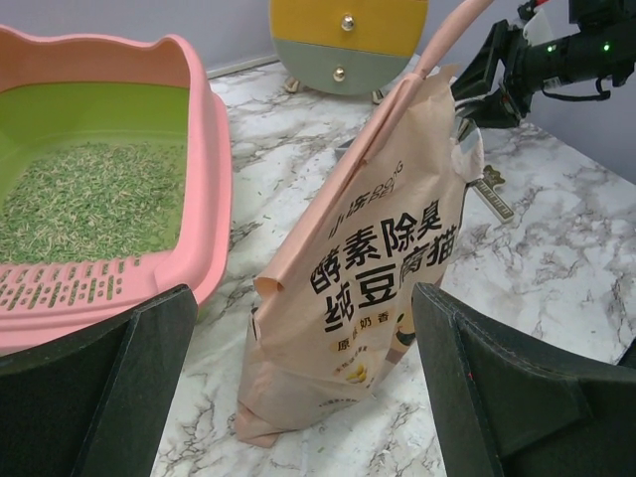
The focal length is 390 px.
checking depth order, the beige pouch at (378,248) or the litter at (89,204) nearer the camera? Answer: the beige pouch
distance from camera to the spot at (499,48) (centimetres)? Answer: 49.9 cm
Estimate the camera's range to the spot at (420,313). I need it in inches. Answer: 5.5 in
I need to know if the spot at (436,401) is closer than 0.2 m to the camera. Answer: yes
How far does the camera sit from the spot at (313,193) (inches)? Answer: 20.7 in
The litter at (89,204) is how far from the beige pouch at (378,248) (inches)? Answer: 14.7 in
